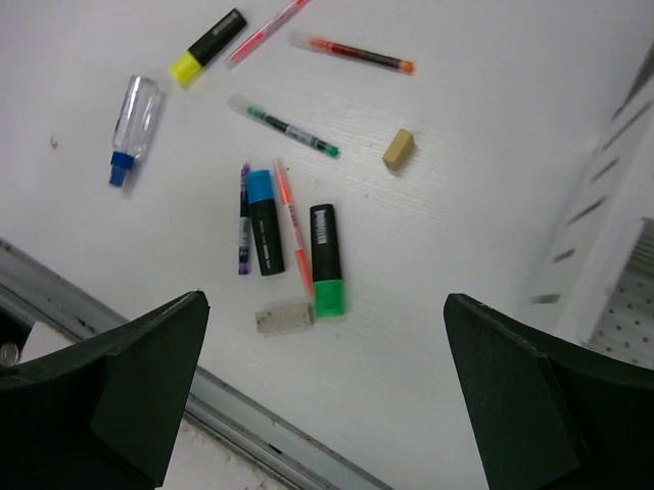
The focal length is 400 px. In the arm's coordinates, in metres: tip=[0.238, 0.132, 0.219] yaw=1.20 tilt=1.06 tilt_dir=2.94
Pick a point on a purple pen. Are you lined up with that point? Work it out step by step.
Purple pen: at (243, 235)
Where the gripper would land if lowered vertically: (396, 309)
Error right in the picture ≈ -0.149 m
Error up in the picture ≈ 0.074 m
Picture right, in the arm's axes = (cos(yaw), sin(yaw)) = (cos(1.20), sin(1.20)) = (0.362, 0.932)
Picture up, in the arm's axes = (-sin(yaw), cos(yaw)) = (-0.932, 0.362)
Move = error right × picture right + error up × picture up = -0.149 × (0.362, 0.932) + 0.074 × (-0.932, 0.362) = (-0.123, -0.112) m
Target = tip + move = (0.238, 0.132) + (-0.123, -0.112) = (0.115, 0.020) m
Length of the move = √((-0.123)² + (-0.112)²) = 0.166 m
Lined up (within 0.02 m)? 0.166 ≥ 0.02, so no
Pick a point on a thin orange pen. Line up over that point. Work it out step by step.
Thin orange pen: at (282, 181)
Where the gripper would land if lowered vertically: (396, 309)
Error right in the picture ≈ -0.107 m
Error up in the picture ≈ 0.126 m
Picture right, in the arm's axes = (cos(yaw), sin(yaw)) = (cos(1.20), sin(1.20)) = (0.362, 0.932)
Picture up, in the arm's axes = (-sin(yaw), cos(yaw)) = (-0.932, 0.362)
Move = error right × picture right + error up × picture up = -0.107 × (0.362, 0.932) + 0.126 × (-0.932, 0.362) = (-0.156, -0.054) m
Target = tip + move = (0.238, 0.132) + (-0.156, -0.054) = (0.082, 0.078) m
Length of the move = √((-0.156)² + (-0.054)²) = 0.165 m
Lined up before moving (within 0.02 m)? 0.165 ≥ 0.02, so no
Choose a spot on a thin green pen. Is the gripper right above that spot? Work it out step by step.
Thin green pen: at (239, 104)
Where the gripper would land if lowered vertically: (396, 309)
Error right in the picture ≈ -0.162 m
Error up in the picture ≈ 0.221 m
Picture right, in the arm's axes = (cos(yaw), sin(yaw)) = (cos(1.20), sin(1.20)) = (0.362, 0.932)
Picture up, in the arm's axes = (-sin(yaw), cos(yaw)) = (-0.932, 0.362)
Move = error right × picture right + error up × picture up = -0.162 × (0.362, 0.932) + 0.221 × (-0.932, 0.362) = (-0.265, -0.071) m
Target = tip + move = (0.238, 0.132) + (-0.265, -0.071) = (-0.027, 0.061) m
Length of the move = √((-0.265)² + (-0.071)²) = 0.274 m
Lined up (within 0.02 m)? 0.274 ≥ 0.02, so no
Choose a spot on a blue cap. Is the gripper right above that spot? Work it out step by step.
Blue cap: at (260, 181)
Where the gripper would land if lowered vertically: (396, 309)
Error right in the picture ≈ -0.127 m
Error up in the picture ≈ 0.125 m
Picture right, in the arm's axes = (cos(yaw), sin(yaw)) = (cos(1.20), sin(1.20)) = (0.362, 0.932)
Picture up, in the arm's axes = (-sin(yaw), cos(yaw)) = (-0.932, 0.362)
Move = error right × picture right + error up × picture up = -0.127 × (0.362, 0.932) + 0.125 × (-0.932, 0.362) = (-0.162, -0.073) m
Target = tip + move = (0.238, 0.132) + (-0.162, -0.073) = (0.076, 0.059) m
Length of the move = √((-0.162)² + (-0.073)²) = 0.178 m
Lined up (within 0.02 m)? 0.178 ≥ 0.02, so no
